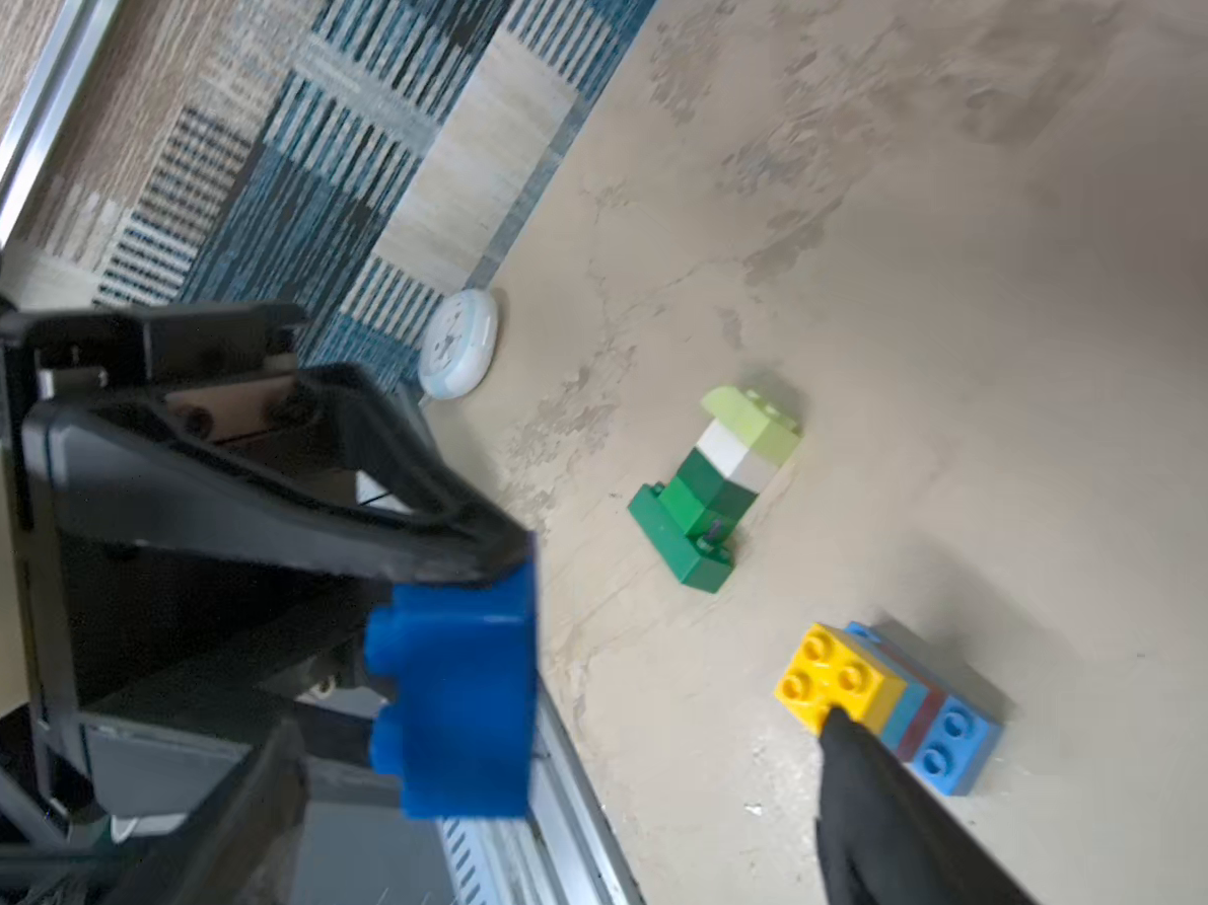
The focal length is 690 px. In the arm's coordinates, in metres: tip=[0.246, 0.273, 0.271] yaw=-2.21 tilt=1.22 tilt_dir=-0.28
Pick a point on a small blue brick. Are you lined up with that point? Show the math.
Small blue brick: pixel (962, 737)
Going straight down, the gripper lands at: (1061, 854)
Gap right in the image ≈ -0.016 m
Gap up in the image ≈ 0.034 m
Image right, in the arm's axes = (cos(yaw), sin(yaw)) = (cos(-2.21), sin(-2.21)) = (-0.597, -0.803)
Image up, in the arm's axes = (-sin(yaw), cos(yaw)) = (0.803, -0.597)
Move = gap right × image right + gap up × image up = -0.016 × (-0.597, -0.803) + 0.034 × (0.803, -0.597) = (0.037, -0.007) m
Target = tip + move = (0.246, 0.273) + (0.037, -0.007) = (0.283, 0.266) m
Distance to move = √(0.037² + (-0.007)²) = 0.038 m
Lined up (within 0.02 m)? 0.038 ≥ 0.02, so no
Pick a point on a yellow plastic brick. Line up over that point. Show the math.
Yellow plastic brick: pixel (833, 674)
Going straight down, the gripper lands at: (1061, 854)
Gap right in the image ≈ -0.036 m
Gap up in the image ≈ 0.050 m
Image right, in the arm's axes = (cos(yaw), sin(yaw)) = (cos(-2.21), sin(-2.21)) = (-0.597, -0.803)
Image up, in the arm's axes = (-sin(yaw), cos(yaw)) = (0.803, -0.597)
Move = gap right × image right + gap up × image up = -0.036 × (-0.597, -0.803) + 0.050 × (0.803, -0.597) = (0.062, -0.001) m
Target = tip + move = (0.246, 0.273) + (0.062, -0.001) = (0.308, 0.272) m
Distance to move = √(0.062² + (-0.001)²) = 0.062 m
Lined up already (within 0.02 m)? 0.062 ≥ 0.02, so no
